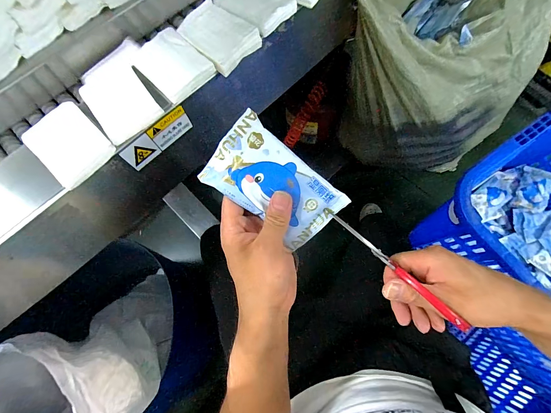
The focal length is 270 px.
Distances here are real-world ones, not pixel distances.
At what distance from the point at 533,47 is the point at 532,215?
18.07 inches

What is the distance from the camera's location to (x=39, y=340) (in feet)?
1.65

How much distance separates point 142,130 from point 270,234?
22.5 centimetres

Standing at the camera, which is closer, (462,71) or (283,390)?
(283,390)

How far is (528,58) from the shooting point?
0.76 m

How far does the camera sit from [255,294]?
26.3 cm

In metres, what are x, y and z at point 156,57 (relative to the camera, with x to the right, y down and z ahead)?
(-0.159, -0.199, 0.366)

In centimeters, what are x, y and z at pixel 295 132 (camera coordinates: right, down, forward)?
(8.3, -30.3, 111.6)

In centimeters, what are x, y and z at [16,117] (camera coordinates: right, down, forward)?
(-41.3, -14.2, 43.7)

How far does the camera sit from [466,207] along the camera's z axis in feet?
1.70

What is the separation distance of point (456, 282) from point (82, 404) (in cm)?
55.8

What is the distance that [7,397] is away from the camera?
64.4cm

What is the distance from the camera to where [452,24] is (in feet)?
2.18

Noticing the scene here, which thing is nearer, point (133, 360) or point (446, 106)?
point (133, 360)

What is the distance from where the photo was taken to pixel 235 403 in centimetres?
29.4

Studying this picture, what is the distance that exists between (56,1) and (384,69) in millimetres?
566

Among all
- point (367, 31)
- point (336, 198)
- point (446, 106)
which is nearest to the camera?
point (336, 198)

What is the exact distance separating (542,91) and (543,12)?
0.75m

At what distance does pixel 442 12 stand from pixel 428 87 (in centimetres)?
22.8

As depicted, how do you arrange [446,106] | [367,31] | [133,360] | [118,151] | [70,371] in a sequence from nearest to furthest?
[118,151] → [70,371] → [367,31] → [133,360] → [446,106]

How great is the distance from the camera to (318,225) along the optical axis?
0.991 feet

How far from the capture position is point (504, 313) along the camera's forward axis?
26.7 cm
